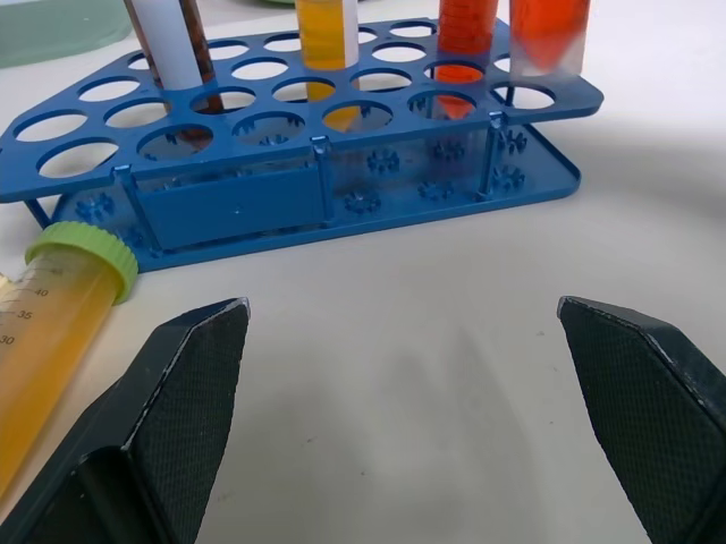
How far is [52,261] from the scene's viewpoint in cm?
15.9

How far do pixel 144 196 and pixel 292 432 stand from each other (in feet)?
0.35

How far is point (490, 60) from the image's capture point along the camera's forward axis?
21.5 cm

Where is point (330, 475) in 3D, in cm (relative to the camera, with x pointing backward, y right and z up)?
(-12.3, -0.9, -5.5)

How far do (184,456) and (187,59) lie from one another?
7.57 inches

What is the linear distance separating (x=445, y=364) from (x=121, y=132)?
15.9 centimetres

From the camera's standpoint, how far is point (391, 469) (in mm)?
124

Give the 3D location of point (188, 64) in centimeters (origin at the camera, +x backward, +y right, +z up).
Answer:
(-20.4, -8.0, 9.7)

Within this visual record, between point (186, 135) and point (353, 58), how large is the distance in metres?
0.09

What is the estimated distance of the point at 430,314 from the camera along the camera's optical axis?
0.535ft

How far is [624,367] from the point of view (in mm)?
77

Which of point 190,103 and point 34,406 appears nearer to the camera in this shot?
point 34,406

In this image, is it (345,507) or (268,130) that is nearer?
(345,507)

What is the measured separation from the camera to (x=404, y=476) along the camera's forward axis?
0.402 feet

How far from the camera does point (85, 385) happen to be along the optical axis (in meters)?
0.15

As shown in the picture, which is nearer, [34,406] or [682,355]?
[682,355]

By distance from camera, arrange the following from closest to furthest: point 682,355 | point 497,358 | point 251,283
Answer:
point 682,355
point 497,358
point 251,283

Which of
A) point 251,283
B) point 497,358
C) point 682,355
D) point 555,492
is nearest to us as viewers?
point 682,355

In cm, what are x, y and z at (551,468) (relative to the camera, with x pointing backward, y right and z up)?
(-12.1, 5.1, -5.3)

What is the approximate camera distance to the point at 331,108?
0.622ft

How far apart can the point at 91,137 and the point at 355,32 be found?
0.415ft

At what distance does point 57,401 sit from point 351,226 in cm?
12.4

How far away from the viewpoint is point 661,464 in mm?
68
